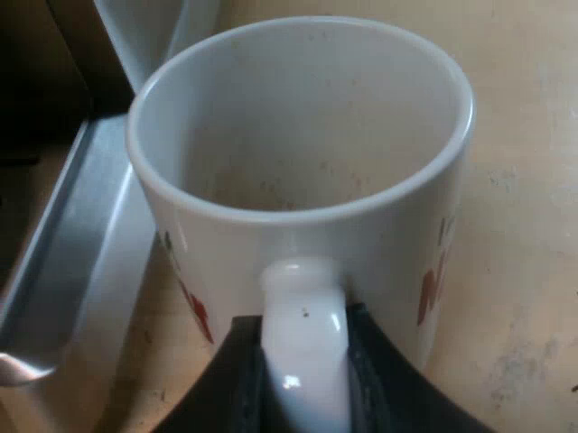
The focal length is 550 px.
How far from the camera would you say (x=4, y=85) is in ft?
0.779

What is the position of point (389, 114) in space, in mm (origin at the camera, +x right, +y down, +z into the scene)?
(27, -33, 160)

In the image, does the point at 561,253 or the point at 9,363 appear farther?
the point at 561,253

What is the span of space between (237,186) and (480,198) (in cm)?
13.2

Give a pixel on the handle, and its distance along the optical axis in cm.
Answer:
(302, 352), 9.4 cm

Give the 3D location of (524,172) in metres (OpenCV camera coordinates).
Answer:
(0.107, -0.025, 0.263)

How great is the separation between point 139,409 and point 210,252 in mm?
127

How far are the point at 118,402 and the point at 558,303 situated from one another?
179 mm

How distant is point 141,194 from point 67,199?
28 mm

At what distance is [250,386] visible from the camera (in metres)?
0.083

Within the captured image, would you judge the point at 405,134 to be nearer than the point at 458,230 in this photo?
Yes

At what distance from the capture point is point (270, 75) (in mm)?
162

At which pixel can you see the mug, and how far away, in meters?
[298, 180], 0.183 meters

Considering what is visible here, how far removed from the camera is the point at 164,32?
0.869 feet

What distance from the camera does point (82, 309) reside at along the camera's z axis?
18.9 centimetres

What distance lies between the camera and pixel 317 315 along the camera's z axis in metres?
0.101

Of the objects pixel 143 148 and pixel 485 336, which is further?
pixel 485 336

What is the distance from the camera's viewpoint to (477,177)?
10.43 inches

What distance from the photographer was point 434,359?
215 millimetres

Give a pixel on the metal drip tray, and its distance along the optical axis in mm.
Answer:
[81,253], 199 mm
